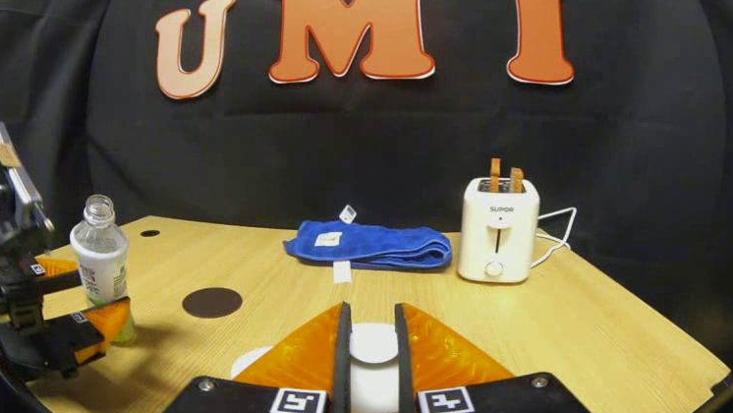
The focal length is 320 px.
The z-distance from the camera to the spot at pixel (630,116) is 18.4 inches.
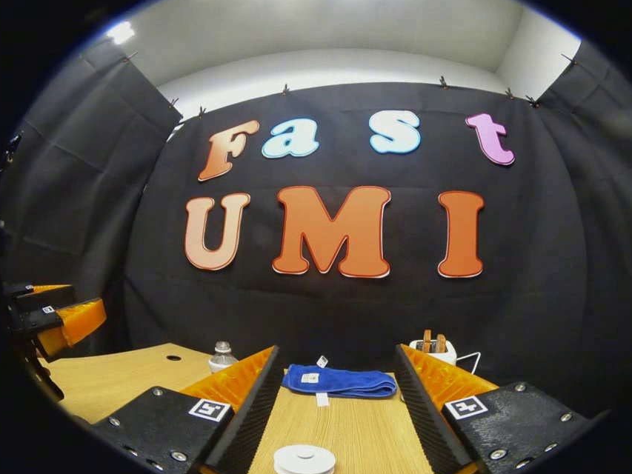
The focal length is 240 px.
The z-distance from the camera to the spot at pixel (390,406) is 16.2 inches.
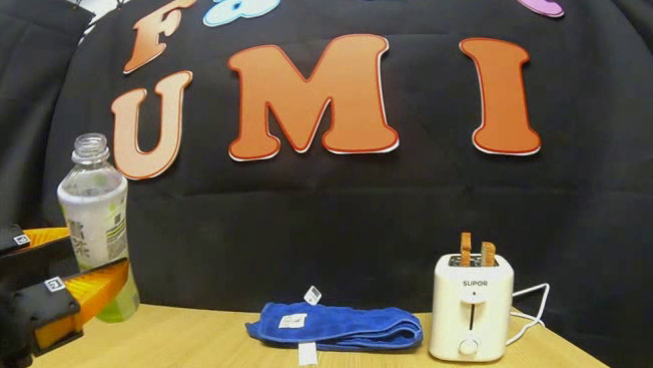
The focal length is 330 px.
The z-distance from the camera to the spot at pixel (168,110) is 28.9 inches.
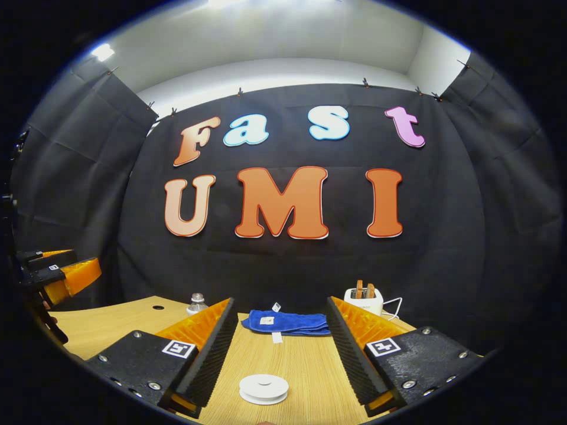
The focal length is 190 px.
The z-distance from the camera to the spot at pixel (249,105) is 35.3 inches.
